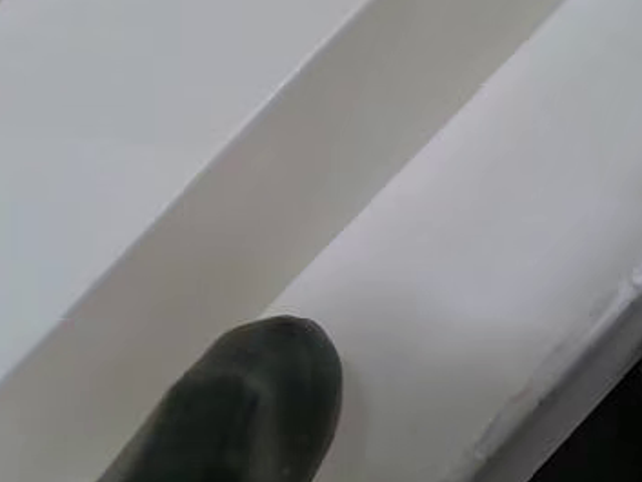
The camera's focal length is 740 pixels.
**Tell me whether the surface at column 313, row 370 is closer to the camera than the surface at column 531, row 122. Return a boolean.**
True

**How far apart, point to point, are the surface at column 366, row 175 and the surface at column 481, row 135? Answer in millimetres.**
I'd say 22 millimetres.

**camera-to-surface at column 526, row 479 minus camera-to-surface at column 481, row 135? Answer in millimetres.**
Depth difference is -43 millimetres.

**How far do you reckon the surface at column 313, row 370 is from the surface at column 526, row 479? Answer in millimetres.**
The distance is about 32 millimetres.

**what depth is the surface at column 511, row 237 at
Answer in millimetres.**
I'd estimate 121 millimetres.

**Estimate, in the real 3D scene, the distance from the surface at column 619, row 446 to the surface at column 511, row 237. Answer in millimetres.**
Roughly 41 millimetres in a straight line.

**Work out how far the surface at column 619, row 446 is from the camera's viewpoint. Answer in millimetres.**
It's 92 millimetres away.

